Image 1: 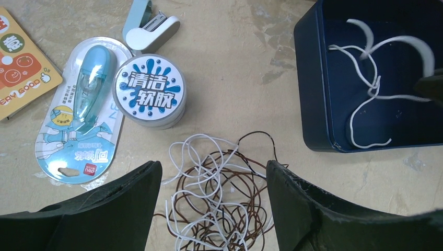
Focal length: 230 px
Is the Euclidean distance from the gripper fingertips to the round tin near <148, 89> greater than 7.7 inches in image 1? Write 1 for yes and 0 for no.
0
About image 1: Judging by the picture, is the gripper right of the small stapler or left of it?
right
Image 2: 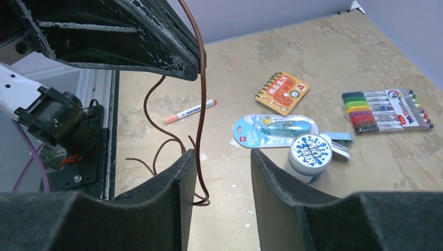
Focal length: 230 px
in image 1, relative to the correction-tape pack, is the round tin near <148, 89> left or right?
right
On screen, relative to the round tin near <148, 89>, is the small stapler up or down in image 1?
up
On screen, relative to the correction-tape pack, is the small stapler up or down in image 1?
up
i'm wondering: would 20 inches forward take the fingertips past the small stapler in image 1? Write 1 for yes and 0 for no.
1
